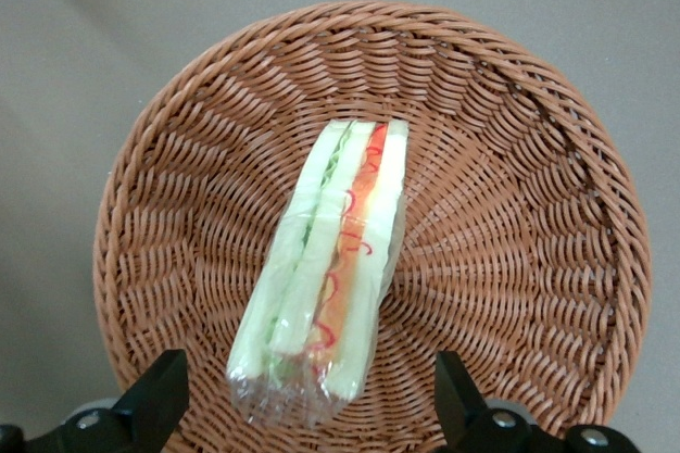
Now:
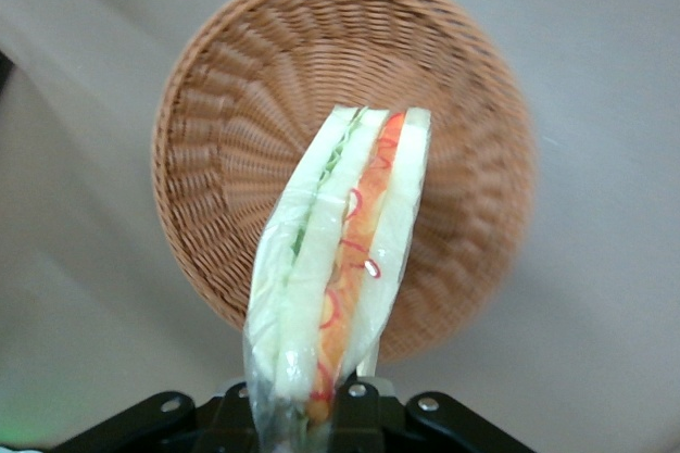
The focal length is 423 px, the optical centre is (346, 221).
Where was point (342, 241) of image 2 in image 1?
moved
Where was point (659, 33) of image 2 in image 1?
out of view
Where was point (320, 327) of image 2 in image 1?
moved
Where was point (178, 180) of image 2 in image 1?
[133, 255]
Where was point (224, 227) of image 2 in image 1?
[189, 320]
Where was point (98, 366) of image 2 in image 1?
out of view
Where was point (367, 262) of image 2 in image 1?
moved
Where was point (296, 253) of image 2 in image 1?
moved
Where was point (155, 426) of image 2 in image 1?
on the gripper
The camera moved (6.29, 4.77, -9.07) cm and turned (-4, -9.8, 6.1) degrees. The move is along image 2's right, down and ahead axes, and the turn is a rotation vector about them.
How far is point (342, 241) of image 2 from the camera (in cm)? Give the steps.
Match in image 1: it moved, so can't triangulate
Depth ≈ 15.7 cm
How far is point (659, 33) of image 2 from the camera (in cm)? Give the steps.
Match in image 1: out of view, so can't triangulate
Depth ≈ 28.9 cm
